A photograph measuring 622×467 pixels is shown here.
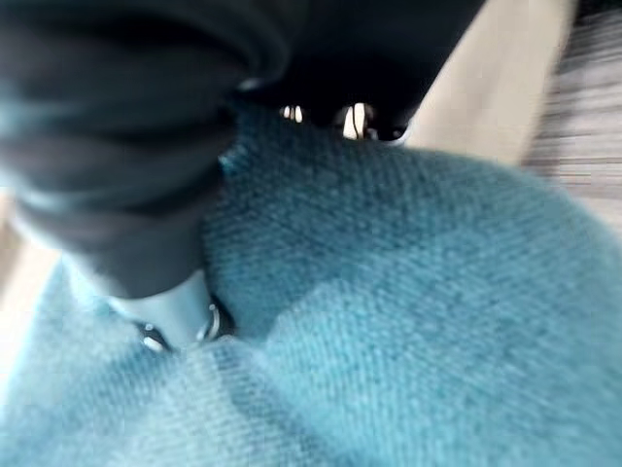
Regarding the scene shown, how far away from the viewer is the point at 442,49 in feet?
0.204

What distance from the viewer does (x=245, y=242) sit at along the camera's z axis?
0.251ft

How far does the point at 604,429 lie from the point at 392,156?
7.5 centimetres

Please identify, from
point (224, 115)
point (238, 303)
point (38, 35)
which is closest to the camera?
point (38, 35)

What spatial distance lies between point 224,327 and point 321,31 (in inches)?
2.92

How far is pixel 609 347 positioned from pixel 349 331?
55 millimetres

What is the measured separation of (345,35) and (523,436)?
0.091 meters

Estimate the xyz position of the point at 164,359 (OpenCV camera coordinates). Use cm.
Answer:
(-3.9, 3.3, 9.2)

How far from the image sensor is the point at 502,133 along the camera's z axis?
0.683 ft

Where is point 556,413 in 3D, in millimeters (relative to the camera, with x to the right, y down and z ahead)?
(56, 36, 66)

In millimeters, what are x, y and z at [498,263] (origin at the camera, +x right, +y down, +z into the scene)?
(44, 3, 67)

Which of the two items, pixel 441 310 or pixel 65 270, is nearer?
pixel 441 310

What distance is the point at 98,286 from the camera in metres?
0.070

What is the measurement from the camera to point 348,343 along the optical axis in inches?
2.88

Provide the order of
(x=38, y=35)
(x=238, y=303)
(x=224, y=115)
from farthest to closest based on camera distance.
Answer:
(x=238, y=303)
(x=224, y=115)
(x=38, y=35)

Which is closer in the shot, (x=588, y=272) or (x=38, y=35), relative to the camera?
(x=38, y=35)

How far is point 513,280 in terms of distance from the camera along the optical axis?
0.218 feet

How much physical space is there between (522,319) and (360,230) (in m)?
0.040

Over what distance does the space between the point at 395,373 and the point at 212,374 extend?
0.052 meters

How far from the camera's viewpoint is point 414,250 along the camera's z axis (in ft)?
0.225

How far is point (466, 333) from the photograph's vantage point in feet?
0.223

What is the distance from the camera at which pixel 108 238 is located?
5.8 cm

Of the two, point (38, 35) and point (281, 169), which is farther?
point (281, 169)
